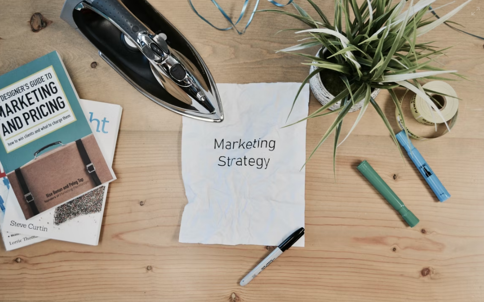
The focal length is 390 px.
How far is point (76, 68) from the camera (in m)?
0.672
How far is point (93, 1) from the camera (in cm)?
57.7
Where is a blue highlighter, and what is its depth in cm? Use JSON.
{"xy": [423, 167], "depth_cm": 63.2}
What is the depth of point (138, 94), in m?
0.667
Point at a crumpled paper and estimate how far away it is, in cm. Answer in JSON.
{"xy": [245, 167], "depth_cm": 64.5}
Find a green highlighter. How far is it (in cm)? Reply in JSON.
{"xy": [387, 193], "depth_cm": 62.8}
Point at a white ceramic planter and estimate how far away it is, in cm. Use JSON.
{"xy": [327, 94], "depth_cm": 58.3}
